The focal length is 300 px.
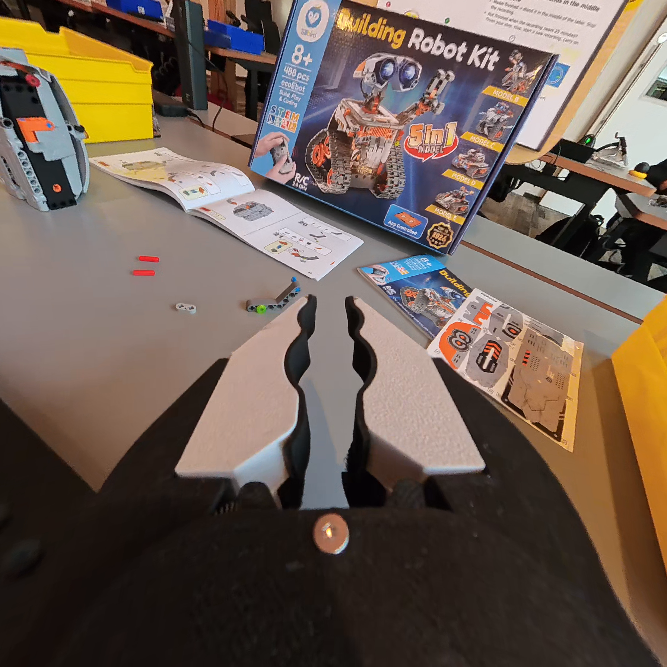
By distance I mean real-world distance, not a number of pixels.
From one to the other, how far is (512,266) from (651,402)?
0.26m

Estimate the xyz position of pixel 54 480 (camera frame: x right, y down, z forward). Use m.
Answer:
(-0.125, 0.065, 0.139)

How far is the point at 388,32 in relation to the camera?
13.34 inches

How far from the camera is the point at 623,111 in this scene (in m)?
2.94

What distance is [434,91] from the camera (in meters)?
0.34

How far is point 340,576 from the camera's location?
4.7 cm

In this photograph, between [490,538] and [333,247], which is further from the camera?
[333,247]

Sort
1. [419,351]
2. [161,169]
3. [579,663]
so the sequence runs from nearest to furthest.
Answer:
[579,663] → [419,351] → [161,169]

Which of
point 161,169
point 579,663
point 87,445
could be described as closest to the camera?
point 579,663

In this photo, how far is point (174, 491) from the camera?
0.06 metres

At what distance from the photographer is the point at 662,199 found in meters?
1.39

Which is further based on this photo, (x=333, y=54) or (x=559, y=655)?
(x=333, y=54)

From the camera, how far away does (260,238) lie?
34.6cm

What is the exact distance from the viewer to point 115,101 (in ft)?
1.40

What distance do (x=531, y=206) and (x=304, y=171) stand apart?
4203mm

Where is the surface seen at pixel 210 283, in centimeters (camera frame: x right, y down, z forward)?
(-11.4, -4.9, 27.9)

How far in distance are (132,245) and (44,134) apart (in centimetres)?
11.5

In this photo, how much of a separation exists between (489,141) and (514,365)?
25.4cm

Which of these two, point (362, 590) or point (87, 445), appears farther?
point (87, 445)

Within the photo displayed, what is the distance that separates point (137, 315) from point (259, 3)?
3445 millimetres

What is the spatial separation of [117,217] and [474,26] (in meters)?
0.49

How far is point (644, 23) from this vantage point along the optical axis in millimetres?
2648

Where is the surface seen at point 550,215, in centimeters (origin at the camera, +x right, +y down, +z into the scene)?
(256.8, -141.4, 345.6)
